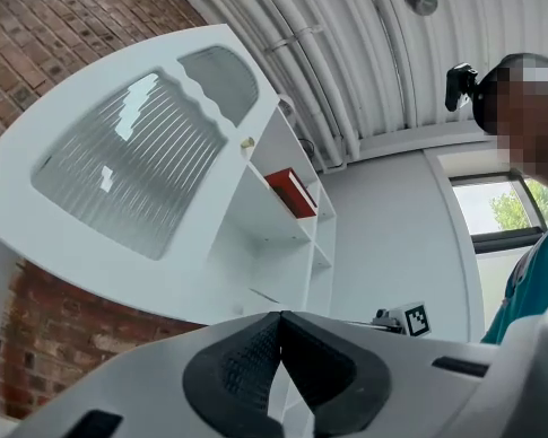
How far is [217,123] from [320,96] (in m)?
1.38

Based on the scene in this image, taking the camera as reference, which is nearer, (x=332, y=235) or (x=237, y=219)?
(x=237, y=219)

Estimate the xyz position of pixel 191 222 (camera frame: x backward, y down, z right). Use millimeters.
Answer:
(-227, 5, -116)

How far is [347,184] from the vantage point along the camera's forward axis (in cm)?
149.5

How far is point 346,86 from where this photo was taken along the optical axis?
1193 mm

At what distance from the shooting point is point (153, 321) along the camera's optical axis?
38.8 centimetres

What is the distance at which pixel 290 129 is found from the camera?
609 mm

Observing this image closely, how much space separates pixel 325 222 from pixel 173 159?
2.925 feet

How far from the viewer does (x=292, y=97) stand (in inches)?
42.32

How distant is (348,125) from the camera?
1.10 meters

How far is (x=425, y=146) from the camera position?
1.17m

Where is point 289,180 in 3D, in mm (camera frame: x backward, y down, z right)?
(-412, -96, 38)

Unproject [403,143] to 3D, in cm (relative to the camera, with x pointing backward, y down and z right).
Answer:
(-123.8, -68.9, 114.3)

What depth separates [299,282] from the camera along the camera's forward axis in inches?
21.74

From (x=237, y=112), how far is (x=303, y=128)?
1038mm

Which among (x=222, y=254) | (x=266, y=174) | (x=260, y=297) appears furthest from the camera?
(x=266, y=174)

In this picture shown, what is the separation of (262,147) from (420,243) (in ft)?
3.66

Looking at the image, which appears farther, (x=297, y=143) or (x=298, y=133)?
(x=298, y=133)

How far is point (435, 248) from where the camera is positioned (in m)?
0.82

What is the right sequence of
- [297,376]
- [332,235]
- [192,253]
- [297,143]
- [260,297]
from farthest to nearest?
[332,235] > [297,143] > [260,297] > [192,253] > [297,376]

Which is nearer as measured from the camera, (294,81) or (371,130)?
(294,81)

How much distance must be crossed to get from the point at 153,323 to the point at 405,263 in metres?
1.29

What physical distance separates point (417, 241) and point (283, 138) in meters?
1.05
